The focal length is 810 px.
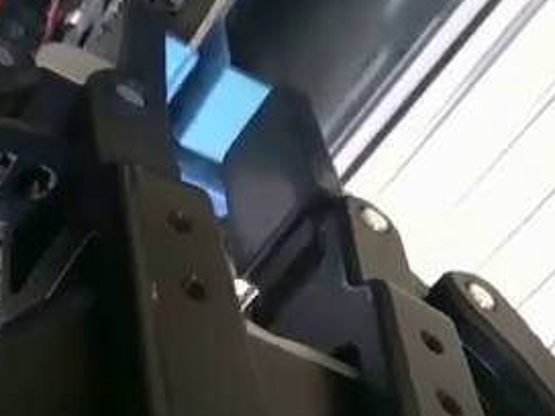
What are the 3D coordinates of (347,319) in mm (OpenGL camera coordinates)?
(9, -14, -108)

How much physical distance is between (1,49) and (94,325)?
0.045m

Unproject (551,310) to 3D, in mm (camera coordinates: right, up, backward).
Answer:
(158, -58, -501)

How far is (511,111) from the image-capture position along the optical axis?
41.5 centimetres

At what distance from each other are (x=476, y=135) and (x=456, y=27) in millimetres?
231

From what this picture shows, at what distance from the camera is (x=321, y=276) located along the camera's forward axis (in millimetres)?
119

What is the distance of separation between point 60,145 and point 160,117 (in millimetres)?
17

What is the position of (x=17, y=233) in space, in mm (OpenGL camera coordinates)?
(-35, -4, -107)

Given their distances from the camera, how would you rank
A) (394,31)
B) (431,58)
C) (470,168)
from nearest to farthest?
(431,58)
(394,31)
(470,168)

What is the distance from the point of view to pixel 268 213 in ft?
0.459

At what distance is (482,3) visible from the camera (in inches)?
7.69

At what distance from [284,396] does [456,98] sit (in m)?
0.340

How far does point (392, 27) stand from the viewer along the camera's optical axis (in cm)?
22.6

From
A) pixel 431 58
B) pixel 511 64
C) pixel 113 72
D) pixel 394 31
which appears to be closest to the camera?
pixel 113 72

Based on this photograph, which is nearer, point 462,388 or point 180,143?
point 462,388

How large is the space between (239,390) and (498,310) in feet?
0.189

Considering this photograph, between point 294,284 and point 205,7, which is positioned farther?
point 205,7

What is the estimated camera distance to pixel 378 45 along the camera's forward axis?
22.8cm

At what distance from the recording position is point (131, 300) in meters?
0.079

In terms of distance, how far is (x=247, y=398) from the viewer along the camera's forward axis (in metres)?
0.075

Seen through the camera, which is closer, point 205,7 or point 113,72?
point 113,72

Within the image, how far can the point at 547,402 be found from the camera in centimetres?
10.8
